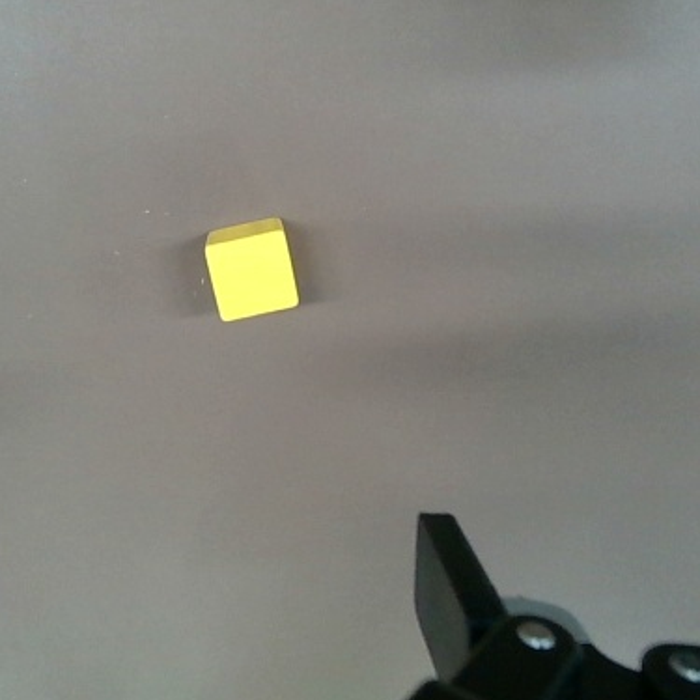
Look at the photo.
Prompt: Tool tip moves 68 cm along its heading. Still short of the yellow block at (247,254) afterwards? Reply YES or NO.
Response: NO

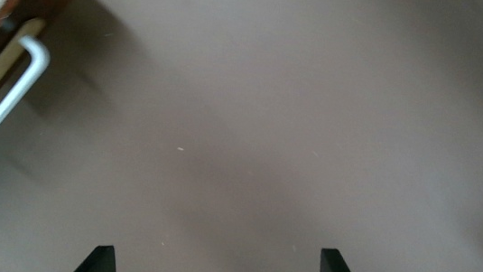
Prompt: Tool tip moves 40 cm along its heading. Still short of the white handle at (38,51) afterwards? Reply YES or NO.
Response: NO

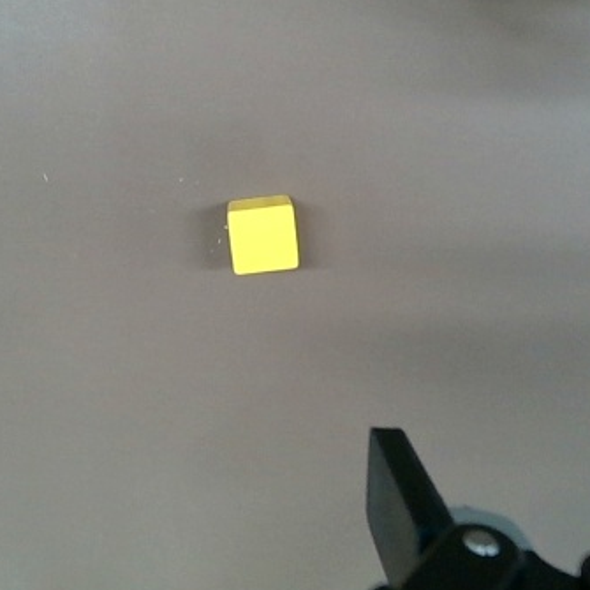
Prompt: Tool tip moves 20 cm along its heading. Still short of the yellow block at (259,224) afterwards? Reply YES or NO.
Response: YES

